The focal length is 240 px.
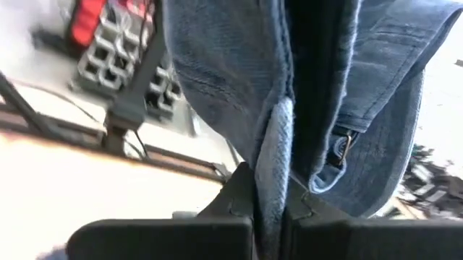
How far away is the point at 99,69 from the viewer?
1.964 m

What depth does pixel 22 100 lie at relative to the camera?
458mm

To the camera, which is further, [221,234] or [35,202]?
[35,202]

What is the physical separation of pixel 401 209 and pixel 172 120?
91.69 inches

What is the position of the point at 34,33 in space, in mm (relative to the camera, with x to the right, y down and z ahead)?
(-1770, -875, 2050)

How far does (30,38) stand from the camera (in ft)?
6.756

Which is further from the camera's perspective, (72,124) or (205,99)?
(72,124)

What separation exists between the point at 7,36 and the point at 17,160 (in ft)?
7.283

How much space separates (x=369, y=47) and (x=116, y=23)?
215.8 cm

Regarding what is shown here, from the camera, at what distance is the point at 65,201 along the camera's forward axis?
0.449m

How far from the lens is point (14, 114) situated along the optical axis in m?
0.499

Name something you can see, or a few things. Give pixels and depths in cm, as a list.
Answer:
- hat [273, 144]: 7.6 cm

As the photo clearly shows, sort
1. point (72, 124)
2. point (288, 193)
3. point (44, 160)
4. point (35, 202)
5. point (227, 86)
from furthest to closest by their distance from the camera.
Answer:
point (72, 124) > point (44, 160) > point (35, 202) > point (227, 86) > point (288, 193)

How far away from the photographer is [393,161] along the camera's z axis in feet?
0.499

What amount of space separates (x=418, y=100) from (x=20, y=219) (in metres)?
0.555

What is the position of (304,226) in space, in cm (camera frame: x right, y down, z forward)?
(1.7, 2.2, 5.3)

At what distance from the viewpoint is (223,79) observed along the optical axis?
9.8cm

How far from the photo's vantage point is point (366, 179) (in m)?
0.156
